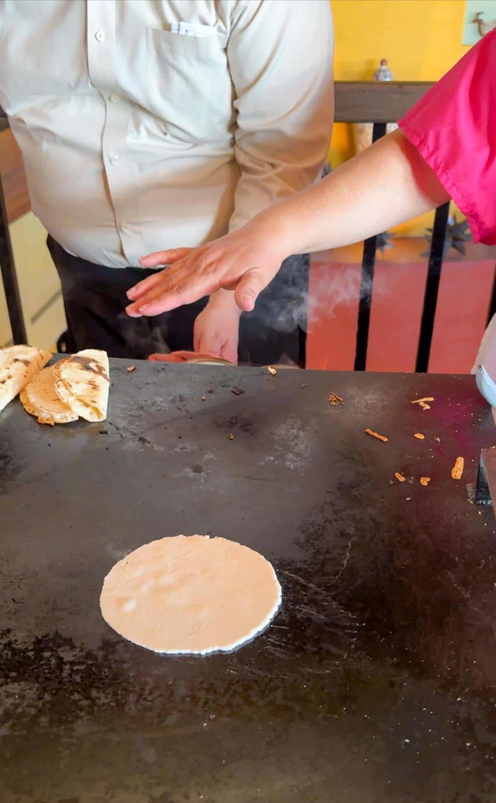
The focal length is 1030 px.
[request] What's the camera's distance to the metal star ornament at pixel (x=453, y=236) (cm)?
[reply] About 277.8 centimetres from the camera.
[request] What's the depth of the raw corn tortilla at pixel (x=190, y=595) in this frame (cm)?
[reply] Roughly 91.0 centimetres from the viewpoint.
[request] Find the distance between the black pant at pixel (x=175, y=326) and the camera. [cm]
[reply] 140.7 centimetres, roughly.
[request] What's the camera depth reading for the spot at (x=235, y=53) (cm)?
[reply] It's about 118.9 centimetres away.
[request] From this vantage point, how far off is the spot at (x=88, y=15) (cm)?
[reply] Close to 117.4 centimetres.
